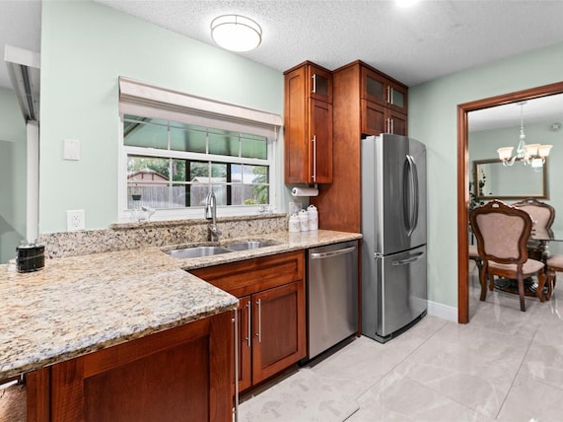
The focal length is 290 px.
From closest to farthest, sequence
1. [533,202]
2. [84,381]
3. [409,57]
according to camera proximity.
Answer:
[84,381] → [409,57] → [533,202]

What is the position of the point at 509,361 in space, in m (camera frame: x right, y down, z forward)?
(1.69, 1.12, 2.07)

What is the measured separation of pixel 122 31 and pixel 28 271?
158 cm

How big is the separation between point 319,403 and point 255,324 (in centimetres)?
59

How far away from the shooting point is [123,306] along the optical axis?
3.00ft

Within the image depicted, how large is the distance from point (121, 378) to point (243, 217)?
1.74 m

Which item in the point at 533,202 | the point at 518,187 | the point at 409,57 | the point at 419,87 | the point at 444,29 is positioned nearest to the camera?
the point at 444,29

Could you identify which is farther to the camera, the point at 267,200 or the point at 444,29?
the point at 267,200

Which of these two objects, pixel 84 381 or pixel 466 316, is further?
pixel 466 316

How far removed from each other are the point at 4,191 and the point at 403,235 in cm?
410

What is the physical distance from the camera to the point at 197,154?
2396mm

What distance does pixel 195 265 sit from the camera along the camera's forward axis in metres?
1.50

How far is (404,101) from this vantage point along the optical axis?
10.3ft

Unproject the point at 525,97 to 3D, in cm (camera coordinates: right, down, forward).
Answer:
(212, -99, 241)

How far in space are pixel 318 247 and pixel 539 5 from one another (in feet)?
7.09

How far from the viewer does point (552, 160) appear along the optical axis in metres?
4.61

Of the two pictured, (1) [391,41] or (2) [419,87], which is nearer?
(1) [391,41]

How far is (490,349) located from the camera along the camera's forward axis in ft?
7.37

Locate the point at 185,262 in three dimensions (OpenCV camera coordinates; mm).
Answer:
(-490, 267, 1511)

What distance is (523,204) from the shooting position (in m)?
4.31

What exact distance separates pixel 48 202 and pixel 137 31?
1260 mm

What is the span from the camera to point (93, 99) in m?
1.86

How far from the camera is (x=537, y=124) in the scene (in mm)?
4774
